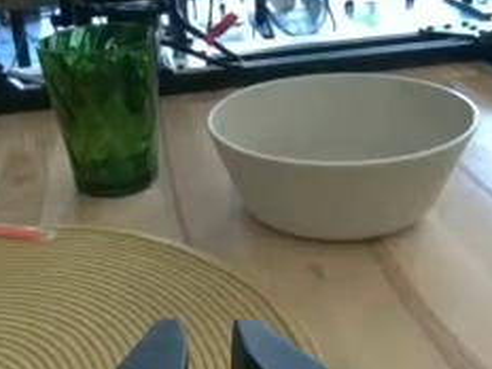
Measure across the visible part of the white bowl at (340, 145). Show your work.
Actual size ~ 13.5 cm
Edges: (221, 156), (459, 156)
Size in pixels = 459 - 221 = 238 px
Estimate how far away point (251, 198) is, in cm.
43.5
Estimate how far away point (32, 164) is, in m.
0.590
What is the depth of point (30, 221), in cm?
49.5
